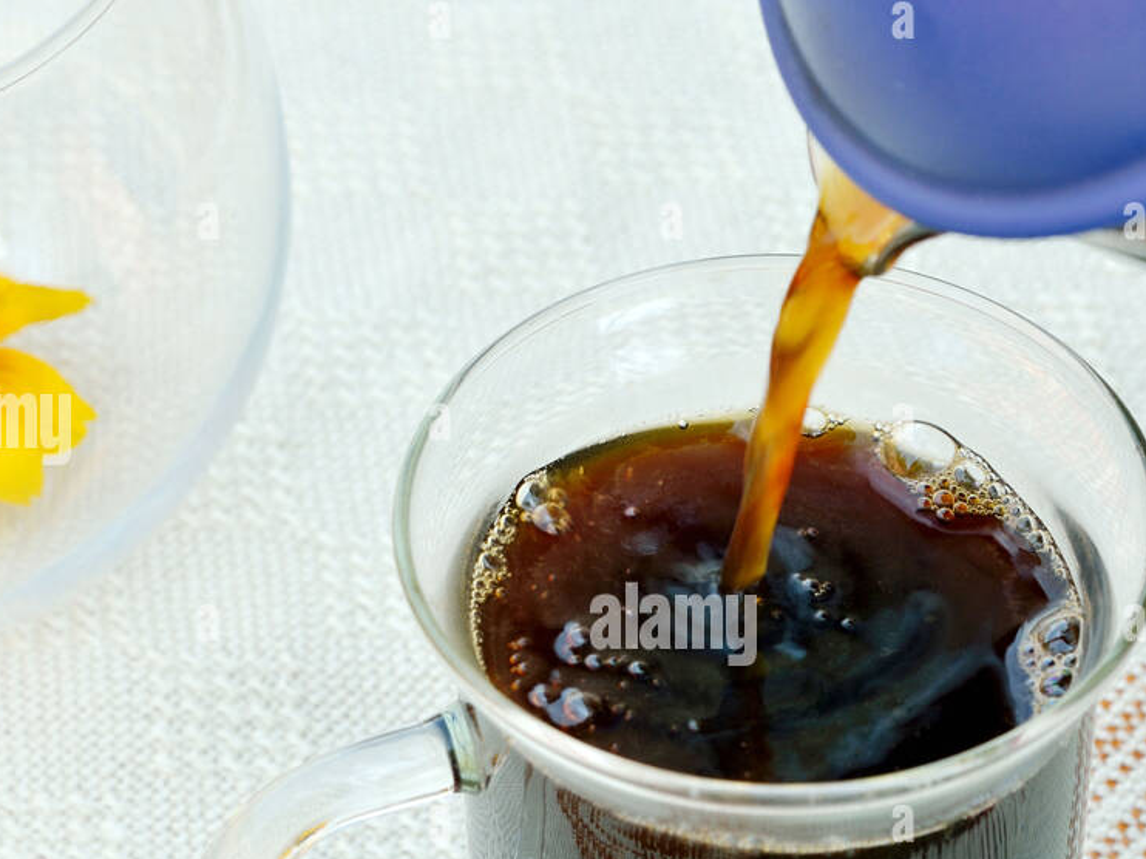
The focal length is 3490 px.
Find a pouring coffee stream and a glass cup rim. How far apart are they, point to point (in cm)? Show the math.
Pouring coffee stream: at (806, 351), depth ≈ 39.4 cm
Glass cup rim: at (762, 790), depth ≈ 36.5 cm
Difference in the image plane ≈ 4.9 cm
Depth difference = 39.4 − 36.5 = 2.9 cm
Straight-line distance = √(difference in the image plane² + depth difference²) = √(4.9² + 2.9²) = 5.7 cm
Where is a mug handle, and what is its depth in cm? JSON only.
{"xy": [286, 841], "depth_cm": 40.6}
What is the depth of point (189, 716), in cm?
49.0
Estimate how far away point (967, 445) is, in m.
0.426
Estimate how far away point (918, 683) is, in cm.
40.0
